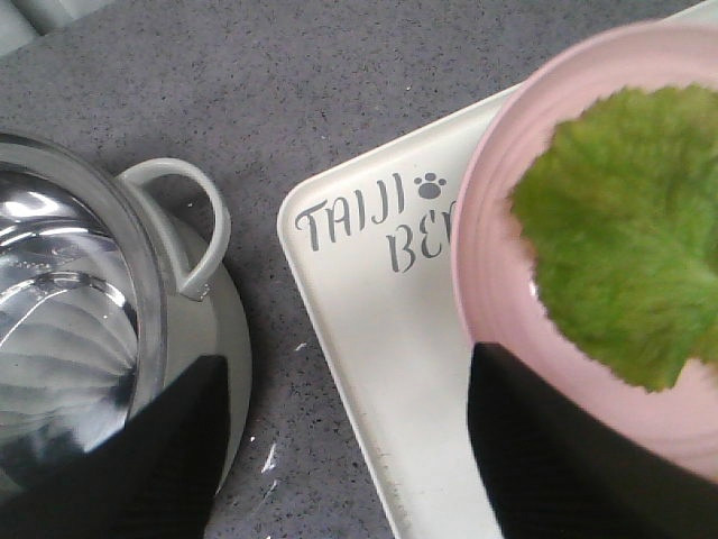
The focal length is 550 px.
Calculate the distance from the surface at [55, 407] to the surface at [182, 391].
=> About 0.308 meters, straight-line.
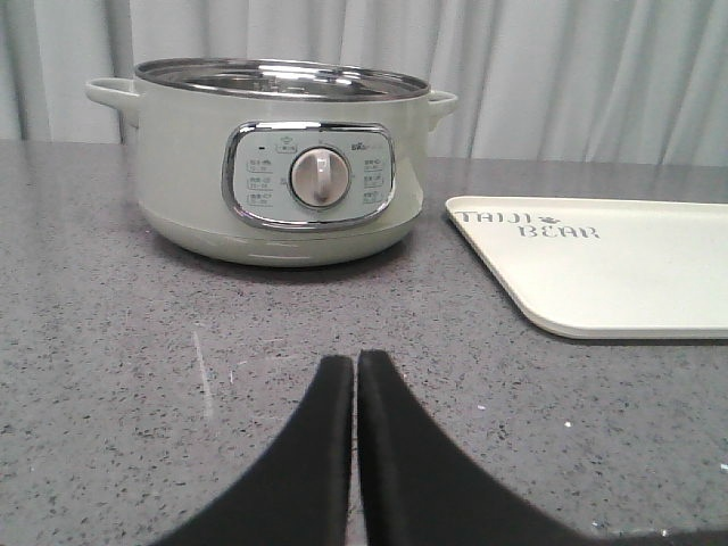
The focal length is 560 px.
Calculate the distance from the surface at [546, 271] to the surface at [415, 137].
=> About 0.153 meters, straight-line.
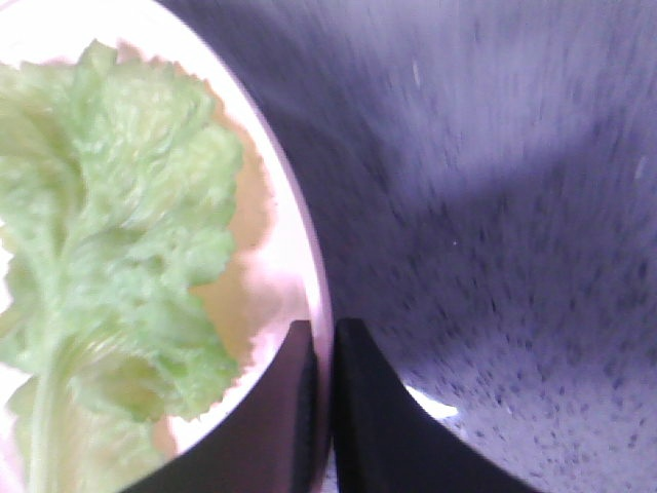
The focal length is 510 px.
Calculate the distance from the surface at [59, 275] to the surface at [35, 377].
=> About 0.030 meters, straight-line.
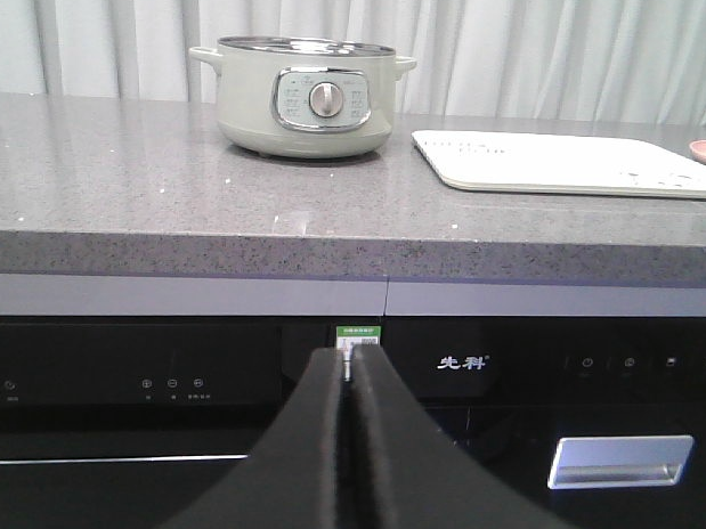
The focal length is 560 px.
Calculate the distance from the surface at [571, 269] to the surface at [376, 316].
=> About 0.189 meters, straight-line.
